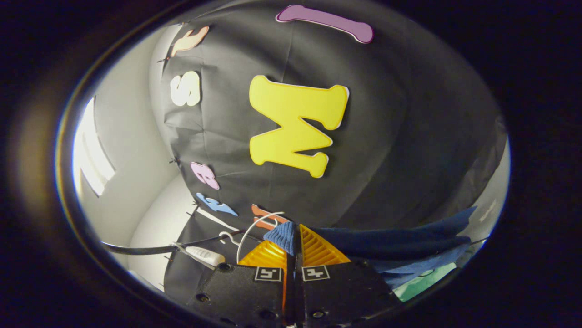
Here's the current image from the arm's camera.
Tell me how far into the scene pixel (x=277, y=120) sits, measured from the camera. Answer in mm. Close to 418 millimetres.
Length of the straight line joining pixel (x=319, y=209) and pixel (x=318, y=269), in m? About 0.573 metres apart.
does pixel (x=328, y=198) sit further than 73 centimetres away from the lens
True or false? false
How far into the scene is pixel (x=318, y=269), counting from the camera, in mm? The camera is 66 millimetres from pixel (x=318, y=269).
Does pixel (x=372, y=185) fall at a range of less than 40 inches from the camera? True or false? true
